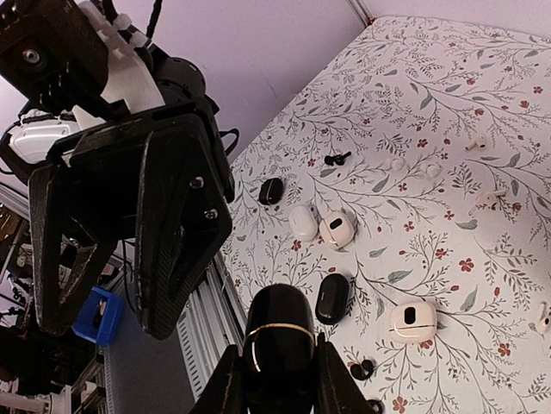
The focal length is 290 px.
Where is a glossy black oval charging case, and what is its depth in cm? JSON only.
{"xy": [331, 302], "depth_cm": 34.1}
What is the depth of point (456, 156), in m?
0.347
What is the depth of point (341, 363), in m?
0.076
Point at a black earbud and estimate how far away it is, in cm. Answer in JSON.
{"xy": [330, 159], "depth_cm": 49.1}
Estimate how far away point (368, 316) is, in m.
0.324
